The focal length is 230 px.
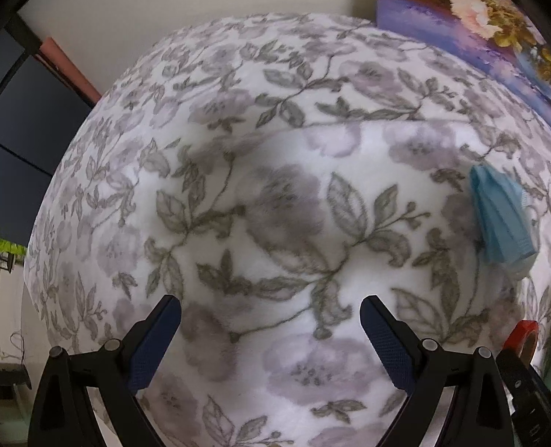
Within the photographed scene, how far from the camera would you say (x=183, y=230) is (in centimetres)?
17.6

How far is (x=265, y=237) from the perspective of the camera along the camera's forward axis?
6.34 inches

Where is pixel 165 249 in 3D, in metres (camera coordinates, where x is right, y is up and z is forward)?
(-0.094, -0.022, 0.175)

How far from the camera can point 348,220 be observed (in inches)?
6.03

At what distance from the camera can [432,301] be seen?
0.123 m

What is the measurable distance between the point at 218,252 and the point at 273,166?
0.262ft

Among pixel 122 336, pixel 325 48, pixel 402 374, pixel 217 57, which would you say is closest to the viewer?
pixel 402 374

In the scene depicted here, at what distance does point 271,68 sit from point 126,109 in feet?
0.789

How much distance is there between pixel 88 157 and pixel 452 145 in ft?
1.570

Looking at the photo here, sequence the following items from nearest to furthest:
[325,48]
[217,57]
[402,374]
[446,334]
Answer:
[402,374], [446,334], [325,48], [217,57]

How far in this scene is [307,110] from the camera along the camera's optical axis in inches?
7.51

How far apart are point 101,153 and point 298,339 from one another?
346mm

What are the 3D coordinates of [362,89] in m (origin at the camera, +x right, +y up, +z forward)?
(0.088, 0.137, 0.189)

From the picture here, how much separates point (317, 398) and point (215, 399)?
0.252 feet

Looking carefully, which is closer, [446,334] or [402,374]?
[402,374]

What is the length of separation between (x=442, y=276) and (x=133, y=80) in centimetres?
54.1

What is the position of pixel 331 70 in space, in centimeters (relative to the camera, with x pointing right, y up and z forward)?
(6.3, 17.3, 20.5)

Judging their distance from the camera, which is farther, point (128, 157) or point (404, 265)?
point (128, 157)

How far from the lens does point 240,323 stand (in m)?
0.145

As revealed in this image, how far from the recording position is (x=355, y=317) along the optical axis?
0.434 feet

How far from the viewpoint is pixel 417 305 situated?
0.125 metres

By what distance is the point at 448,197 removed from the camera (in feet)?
0.465

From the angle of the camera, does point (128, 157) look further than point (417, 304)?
Yes
